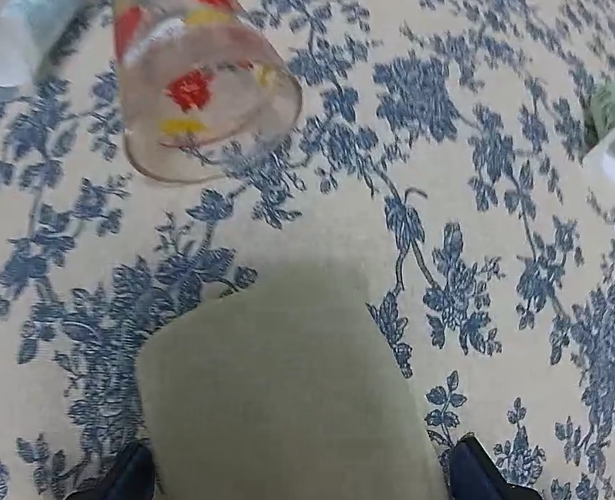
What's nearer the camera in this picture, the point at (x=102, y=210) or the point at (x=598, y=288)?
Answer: That would be the point at (x=102, y=210).
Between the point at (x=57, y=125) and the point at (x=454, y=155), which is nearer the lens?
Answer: The point at (x=57, y=125), it seems.
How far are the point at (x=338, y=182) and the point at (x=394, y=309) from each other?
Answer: The distance is about 0.060 m.
